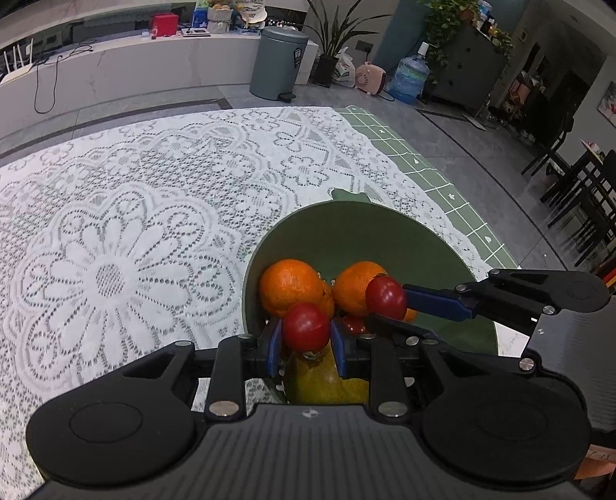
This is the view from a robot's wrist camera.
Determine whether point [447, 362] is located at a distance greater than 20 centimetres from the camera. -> No
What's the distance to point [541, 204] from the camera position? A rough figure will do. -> 190 centimetres
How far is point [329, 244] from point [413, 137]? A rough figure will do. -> 171 centimetres
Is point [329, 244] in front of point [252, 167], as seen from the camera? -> Yes
